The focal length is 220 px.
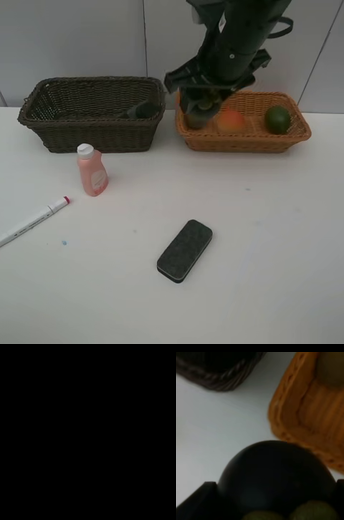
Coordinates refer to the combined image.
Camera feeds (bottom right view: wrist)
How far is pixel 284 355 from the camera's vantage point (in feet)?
1.052

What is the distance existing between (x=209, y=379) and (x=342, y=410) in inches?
7.10

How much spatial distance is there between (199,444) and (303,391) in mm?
159

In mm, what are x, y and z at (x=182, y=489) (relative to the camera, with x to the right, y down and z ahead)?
(-104, 72, 305)

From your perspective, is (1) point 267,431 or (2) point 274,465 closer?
(2) point 274,465

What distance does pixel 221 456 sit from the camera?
1.009ft

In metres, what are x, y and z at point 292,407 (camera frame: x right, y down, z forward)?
(0.040, -0.035, 0.273)

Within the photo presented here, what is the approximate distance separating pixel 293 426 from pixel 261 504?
196 mm

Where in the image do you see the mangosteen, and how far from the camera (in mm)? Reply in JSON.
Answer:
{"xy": [275, 471], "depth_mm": 96}

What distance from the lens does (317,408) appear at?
296 mm

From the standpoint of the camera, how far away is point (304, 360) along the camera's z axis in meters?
0.242

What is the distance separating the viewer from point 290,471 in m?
0.097

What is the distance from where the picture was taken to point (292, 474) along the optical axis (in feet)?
0.316

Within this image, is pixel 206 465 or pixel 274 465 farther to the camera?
pixel 206 465

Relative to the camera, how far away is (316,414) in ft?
0.972

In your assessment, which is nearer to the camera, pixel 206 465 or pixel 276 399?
pixel 276 399

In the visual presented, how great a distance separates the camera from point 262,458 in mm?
101

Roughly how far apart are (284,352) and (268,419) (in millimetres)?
124
